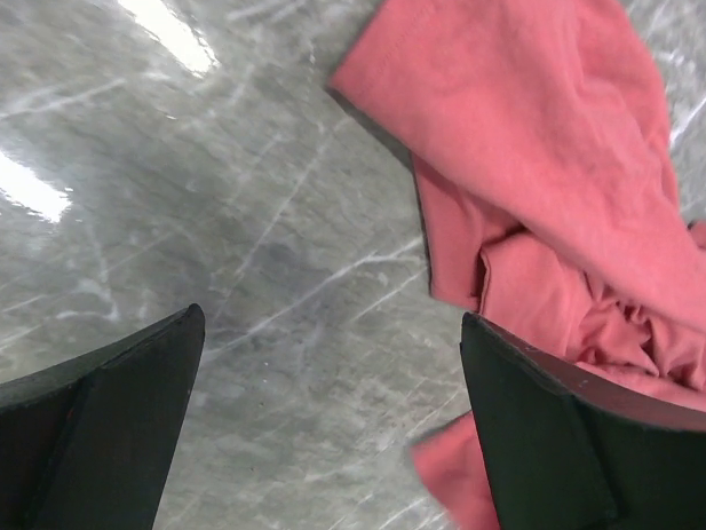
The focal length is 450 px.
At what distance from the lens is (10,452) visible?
0.214 ft

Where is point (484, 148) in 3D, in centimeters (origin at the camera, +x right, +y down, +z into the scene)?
(6.5, -5.8, 22.2)

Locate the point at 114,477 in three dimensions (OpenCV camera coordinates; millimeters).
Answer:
(-51, 46, 94)

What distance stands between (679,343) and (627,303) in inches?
3.18

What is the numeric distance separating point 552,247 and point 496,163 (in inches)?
3.00

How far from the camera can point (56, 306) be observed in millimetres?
191

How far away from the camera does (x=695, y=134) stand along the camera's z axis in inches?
13.14

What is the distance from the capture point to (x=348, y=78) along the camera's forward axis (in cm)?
20.4

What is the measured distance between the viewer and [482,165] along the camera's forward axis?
22.4 centimetres

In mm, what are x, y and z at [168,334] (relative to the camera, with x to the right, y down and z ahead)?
(-50, 19, 121)

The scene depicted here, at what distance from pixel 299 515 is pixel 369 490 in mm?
51

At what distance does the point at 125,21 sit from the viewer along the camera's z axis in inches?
6.70

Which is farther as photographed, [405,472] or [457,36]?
[405,472]

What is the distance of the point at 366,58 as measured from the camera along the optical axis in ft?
0.66

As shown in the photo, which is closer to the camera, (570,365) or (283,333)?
(570,365)

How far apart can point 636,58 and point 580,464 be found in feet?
0.93

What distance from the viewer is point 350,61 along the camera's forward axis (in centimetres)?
20.1

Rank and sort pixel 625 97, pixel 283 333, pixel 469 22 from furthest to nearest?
1. pixel 625 97
2. pixel 283 333
3. pixel 469 22

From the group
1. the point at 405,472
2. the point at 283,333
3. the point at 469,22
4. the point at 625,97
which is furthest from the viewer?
the point at 405,472

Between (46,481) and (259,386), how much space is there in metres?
0.17

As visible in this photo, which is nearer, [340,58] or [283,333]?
[340,58]

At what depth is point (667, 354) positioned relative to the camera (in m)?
0.35

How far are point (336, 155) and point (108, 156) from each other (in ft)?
0.33
